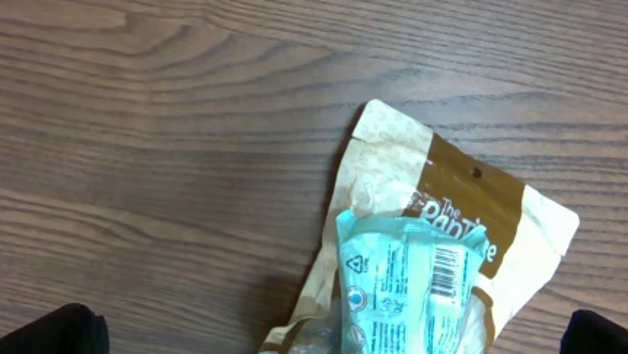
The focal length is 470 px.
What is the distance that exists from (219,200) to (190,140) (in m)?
0.042

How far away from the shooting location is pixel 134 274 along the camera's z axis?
0.302 meters

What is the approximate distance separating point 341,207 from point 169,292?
0.404ft

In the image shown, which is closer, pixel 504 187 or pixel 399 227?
pixel 399 227

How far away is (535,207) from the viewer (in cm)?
28.7

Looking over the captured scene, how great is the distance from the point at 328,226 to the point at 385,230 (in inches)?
1.86

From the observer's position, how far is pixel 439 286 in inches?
9.44

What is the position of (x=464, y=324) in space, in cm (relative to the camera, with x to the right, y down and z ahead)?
(8.2, 8.0, 25.8)

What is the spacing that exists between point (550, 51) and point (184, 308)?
0.924ft

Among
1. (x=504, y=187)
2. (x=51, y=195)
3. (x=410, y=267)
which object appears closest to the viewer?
(x=410, y=267)

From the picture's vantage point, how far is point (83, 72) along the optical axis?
0.299 meters

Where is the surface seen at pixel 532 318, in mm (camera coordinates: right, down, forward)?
(138, 89, 296)

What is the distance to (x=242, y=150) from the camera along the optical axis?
0.298m

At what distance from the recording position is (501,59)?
11.49 inches

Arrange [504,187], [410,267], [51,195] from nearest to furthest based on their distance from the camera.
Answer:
[410,267] → [504,187] → [51,195]

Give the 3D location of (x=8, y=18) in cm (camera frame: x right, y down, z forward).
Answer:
(-19.3, -10.0, 29.9)

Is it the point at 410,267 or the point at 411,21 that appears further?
the point at 411,21

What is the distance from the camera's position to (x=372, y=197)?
26.1 cm

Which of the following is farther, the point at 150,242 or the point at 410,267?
the point at 150,242

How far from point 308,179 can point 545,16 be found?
0.596ft

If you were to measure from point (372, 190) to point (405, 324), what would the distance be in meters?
0.072

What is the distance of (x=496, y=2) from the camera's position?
0.291m

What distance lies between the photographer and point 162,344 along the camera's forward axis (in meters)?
0.303
